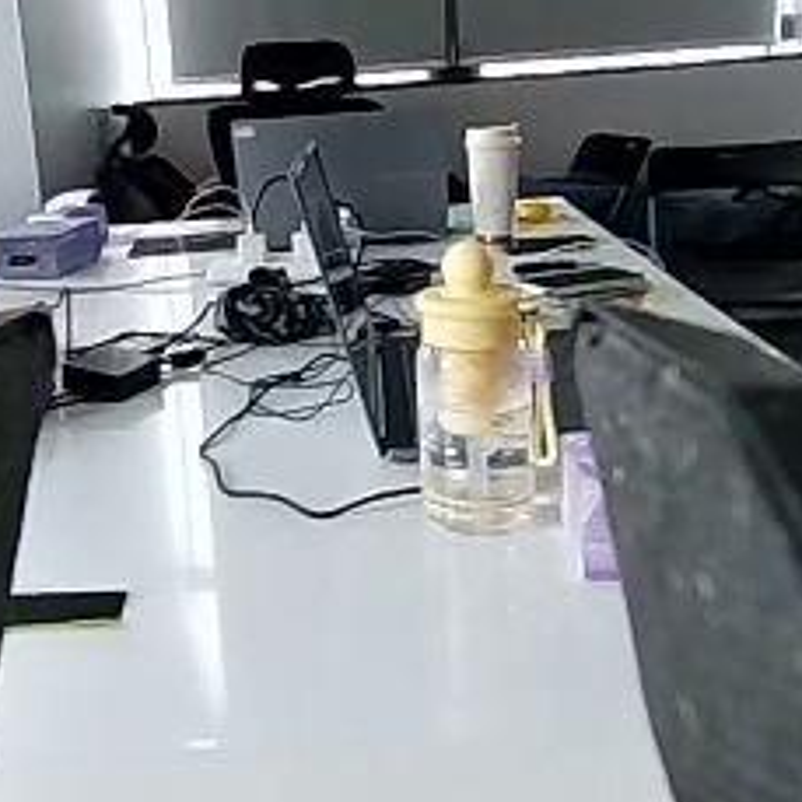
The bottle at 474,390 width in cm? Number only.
7.3

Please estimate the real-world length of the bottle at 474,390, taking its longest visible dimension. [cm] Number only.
18.5

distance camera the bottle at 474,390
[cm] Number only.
67.3

